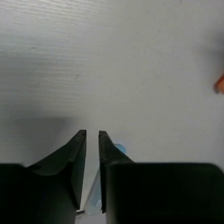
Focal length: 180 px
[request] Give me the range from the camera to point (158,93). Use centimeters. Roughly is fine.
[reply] 24
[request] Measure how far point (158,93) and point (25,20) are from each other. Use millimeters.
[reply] 170
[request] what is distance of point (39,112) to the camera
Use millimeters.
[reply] 184
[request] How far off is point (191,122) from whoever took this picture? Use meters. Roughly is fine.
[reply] 0.29
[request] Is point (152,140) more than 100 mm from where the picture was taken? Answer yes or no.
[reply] Yes.
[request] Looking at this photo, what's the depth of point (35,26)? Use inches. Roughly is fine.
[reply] 6
